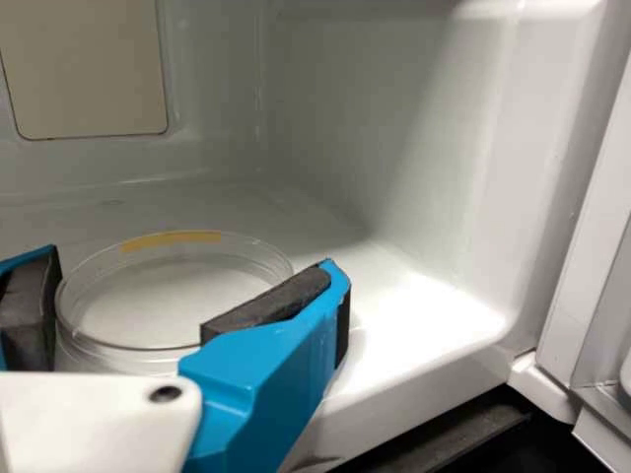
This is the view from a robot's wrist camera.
Input: Calculate the distance from the incubator @ column 424, row 177 to point column 228, row 161. In inches, please. Reply in plain English.
Output: The 3D distance between the incubator @ column 424, row 177 and point column 228, row 161 comes to 8.2 inches.
Input: Give me the range from the camera to point column 533, row 314. In inches, please. Reply in plain English.
Output: Point column 533, row 314 has a depth from the camera of 7.8 inches.
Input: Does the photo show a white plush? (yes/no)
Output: No
Input: Estimate how far from the lens point column 316, row 76 is. In inches, please. Reply in plain English.
Output: From the look of it, point column 316, row 76 is 12.1 inches from the camera.
